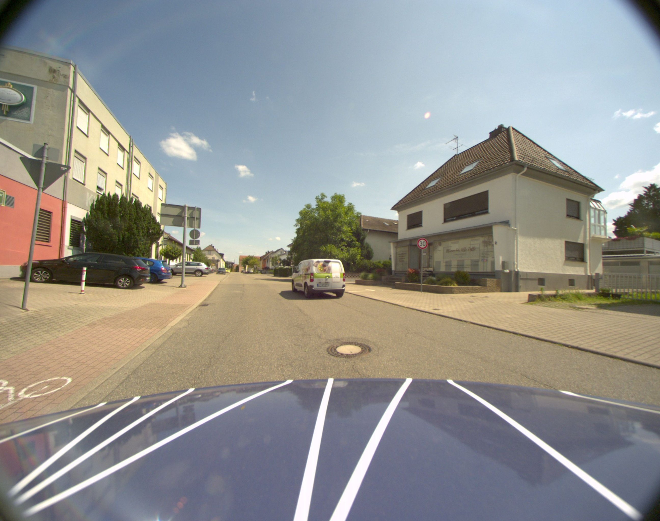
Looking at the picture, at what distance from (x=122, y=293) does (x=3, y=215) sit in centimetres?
499

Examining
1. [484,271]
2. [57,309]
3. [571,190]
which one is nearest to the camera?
[57,309]

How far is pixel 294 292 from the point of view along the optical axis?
1297 centimetres

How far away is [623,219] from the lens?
2067 inches

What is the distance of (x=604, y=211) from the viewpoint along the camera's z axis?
17786mm

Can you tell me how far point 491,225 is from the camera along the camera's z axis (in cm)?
1330

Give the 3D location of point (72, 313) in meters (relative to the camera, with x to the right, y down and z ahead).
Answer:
(-6.91, 1.33, 6.19)

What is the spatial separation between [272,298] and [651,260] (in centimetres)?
3626

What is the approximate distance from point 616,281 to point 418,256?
10.9 m

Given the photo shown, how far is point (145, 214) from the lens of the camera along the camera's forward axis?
1502 centimetres

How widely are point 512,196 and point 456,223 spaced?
378 centimetres

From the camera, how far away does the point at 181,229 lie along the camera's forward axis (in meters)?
13.2

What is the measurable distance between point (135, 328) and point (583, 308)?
13624 mm

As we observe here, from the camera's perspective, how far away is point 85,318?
5.91 m

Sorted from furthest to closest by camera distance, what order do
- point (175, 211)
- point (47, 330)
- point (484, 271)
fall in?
1. point (484, 271)
2. point (175, 211)
3. point (47, 330)

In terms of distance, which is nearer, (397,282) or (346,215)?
(397,282)

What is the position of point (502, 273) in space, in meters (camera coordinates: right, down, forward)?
(9.71, 0.58, 13.12)

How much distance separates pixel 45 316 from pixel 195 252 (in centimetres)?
5796

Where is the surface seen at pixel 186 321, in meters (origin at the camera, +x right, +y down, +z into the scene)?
(-4.34, 1.74, 6.94)

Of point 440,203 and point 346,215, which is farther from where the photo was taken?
point 346,215

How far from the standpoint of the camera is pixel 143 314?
7.04m

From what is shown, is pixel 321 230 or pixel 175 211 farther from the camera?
pixel 321 230

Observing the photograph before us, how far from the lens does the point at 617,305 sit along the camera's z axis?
9.15 m
